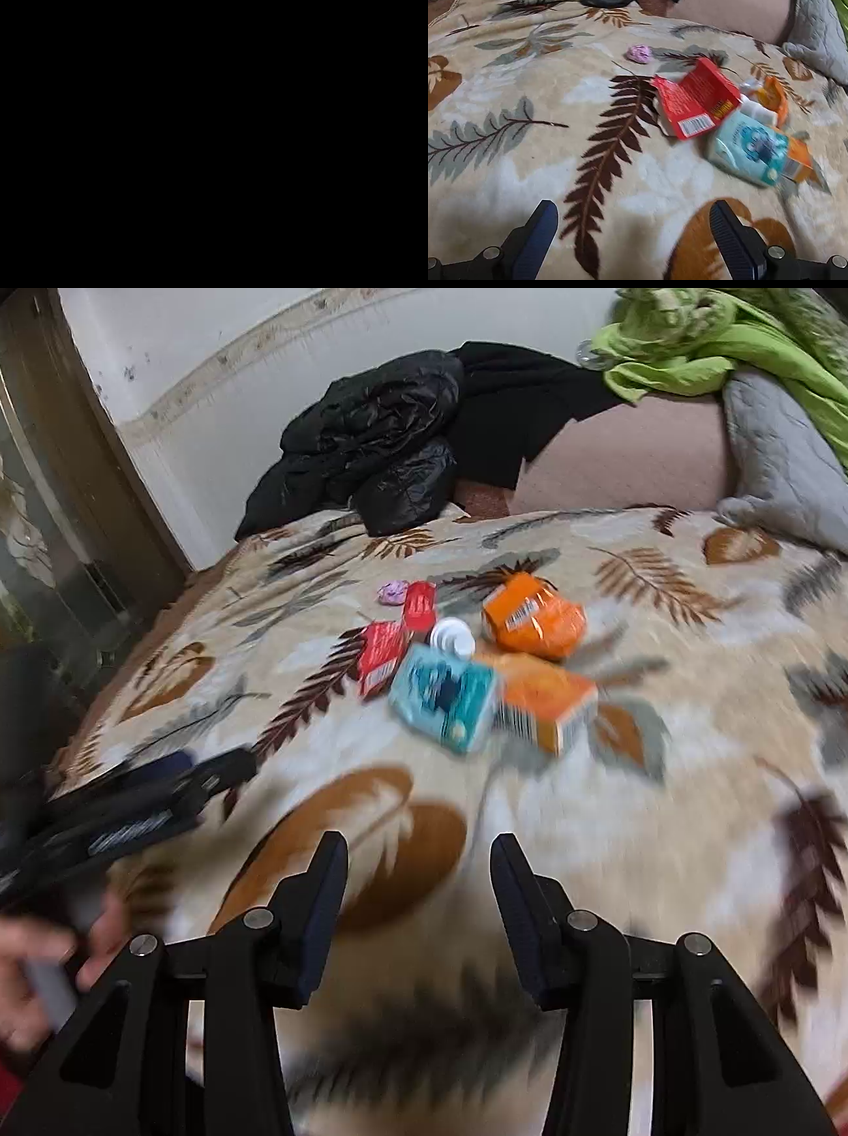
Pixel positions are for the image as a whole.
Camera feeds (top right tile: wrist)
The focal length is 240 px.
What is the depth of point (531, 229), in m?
0.088
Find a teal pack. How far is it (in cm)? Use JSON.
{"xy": [746, 151], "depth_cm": 20.4}
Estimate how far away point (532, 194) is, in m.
0.159
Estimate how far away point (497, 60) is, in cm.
26.5
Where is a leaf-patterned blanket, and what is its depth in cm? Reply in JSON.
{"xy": [488, 129], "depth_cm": 18.8}
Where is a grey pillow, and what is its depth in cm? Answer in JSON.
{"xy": [819, 36], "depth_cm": 46.2}
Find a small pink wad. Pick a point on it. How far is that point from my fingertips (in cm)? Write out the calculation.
Where the fingertips would meet: pixel (633, 202), depth ≈ 13.1 cm
Small pink wad: pixel (638, 52), depth ≈ 30.8 cm
Ahead = object depth - fingertip depth = 30.8 - 13.1 = 17.7 cm
Right of the fingertips ≈ 0.6 cm
Down from the fingertips ≈ -15.3 cm
Total distance = √(ahead² + right² + down²) = √(17.7² + 0.6² + (-15.3)²) = 23.4 cm
